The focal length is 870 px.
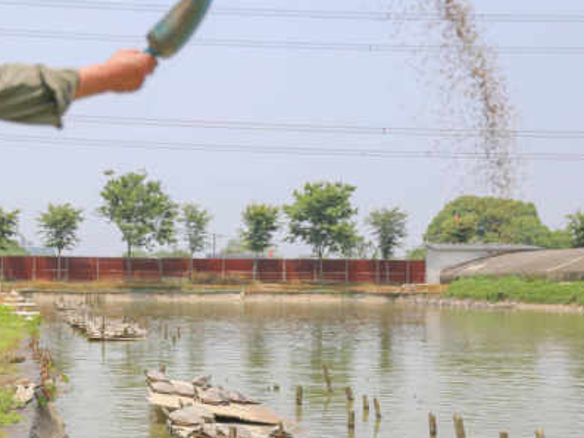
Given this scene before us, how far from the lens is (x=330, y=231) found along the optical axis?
6431 centimetres

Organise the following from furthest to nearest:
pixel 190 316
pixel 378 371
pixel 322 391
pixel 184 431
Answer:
pixel 190 316 → pixel 378 371 → pixel 322 391 → pixel 184 431

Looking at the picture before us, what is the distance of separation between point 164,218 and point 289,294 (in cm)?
1367

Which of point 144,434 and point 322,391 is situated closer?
point 144,434

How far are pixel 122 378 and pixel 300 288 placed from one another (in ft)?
132

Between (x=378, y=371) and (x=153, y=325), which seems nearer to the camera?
(x=378, y=371)

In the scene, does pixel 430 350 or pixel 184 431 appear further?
pixel 430 350

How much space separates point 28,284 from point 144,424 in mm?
40041

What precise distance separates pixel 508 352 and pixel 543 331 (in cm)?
797

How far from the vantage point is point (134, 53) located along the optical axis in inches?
116

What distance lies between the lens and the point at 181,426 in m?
11.5

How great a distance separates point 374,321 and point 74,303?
16399 millimetres

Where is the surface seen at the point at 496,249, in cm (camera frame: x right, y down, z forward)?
(1350, 206, 5930)

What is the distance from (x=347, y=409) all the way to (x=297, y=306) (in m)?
33.9

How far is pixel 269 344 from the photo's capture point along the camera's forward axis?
25.5 metres

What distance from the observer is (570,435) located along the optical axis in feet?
42.2

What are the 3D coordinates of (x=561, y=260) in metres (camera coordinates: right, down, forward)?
(14.97, 2.40, 50.24)

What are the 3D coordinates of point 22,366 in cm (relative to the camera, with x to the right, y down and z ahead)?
(-380, 209, 1187)

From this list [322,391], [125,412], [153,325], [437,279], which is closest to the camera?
[125,412]

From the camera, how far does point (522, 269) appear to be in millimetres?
50640

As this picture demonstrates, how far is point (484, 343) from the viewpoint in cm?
2673

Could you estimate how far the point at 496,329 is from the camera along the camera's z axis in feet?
105

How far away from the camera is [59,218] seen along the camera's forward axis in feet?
205
